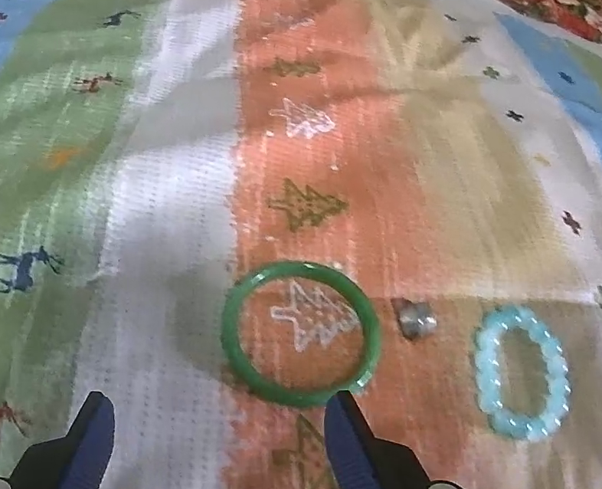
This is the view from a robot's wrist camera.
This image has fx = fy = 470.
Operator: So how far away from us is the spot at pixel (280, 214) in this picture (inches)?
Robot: Its depth is about 10.0 in.
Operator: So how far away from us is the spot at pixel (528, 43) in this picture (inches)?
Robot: Its depth is about 19.0 in.
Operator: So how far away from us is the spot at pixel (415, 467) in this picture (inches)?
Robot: Its depth is about 3.4 in.
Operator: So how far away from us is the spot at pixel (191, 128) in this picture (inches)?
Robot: Its depth is about 11.0 in.
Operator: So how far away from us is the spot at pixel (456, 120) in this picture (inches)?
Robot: Its depth is about 13.4 in.
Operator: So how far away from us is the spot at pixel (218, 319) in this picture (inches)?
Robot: Its depth is about 8.2 in.
